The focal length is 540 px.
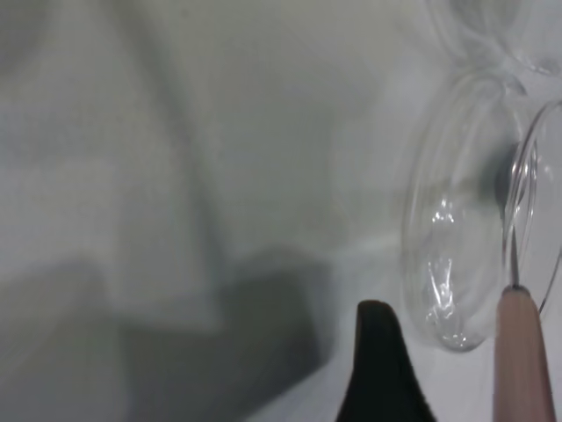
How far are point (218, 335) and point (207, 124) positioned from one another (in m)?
0.043

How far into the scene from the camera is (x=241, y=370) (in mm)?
119

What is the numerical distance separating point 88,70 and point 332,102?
62 mm

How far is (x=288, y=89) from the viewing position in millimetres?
115

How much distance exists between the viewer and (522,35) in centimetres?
20.9

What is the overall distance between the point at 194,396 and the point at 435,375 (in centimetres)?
12.3

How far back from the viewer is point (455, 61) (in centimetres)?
17.0

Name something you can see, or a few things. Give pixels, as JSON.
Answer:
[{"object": "pink handle", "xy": [524, 352]}]

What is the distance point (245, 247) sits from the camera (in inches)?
4.44

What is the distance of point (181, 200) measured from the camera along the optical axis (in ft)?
0.320

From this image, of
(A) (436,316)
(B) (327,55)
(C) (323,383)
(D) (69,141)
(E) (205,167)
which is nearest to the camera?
(D) (69,141)

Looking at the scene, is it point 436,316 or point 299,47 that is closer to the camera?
point 299,47

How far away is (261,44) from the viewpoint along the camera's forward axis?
0.106m

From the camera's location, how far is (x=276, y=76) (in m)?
0.111

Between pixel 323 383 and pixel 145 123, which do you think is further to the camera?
pixel 323 383

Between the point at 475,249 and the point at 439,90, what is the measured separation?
7.0cm

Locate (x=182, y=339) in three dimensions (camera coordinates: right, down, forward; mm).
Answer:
(-20, 24, 104)

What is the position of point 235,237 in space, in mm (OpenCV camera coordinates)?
(-11, 4, 110)
